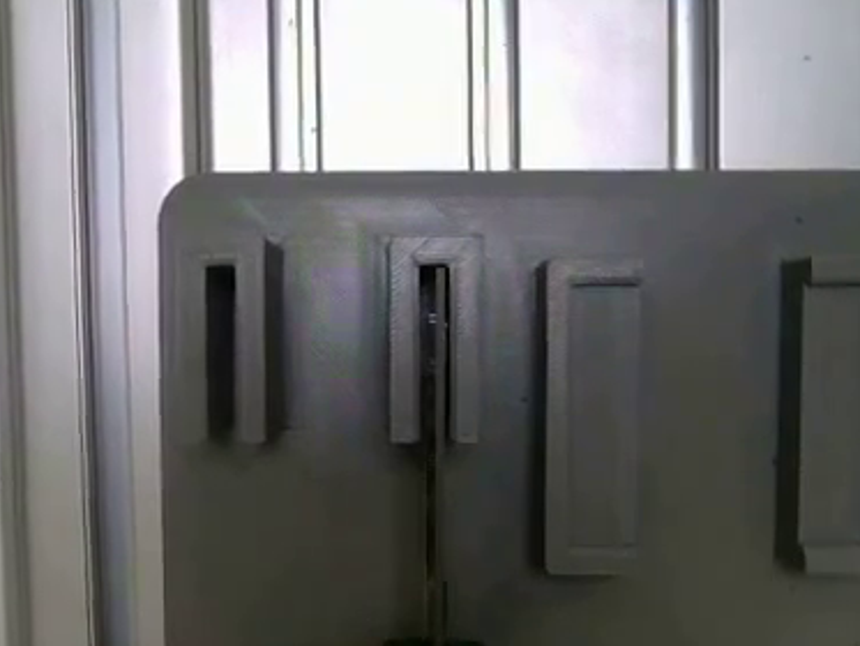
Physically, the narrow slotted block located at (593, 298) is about six centimetres in length.
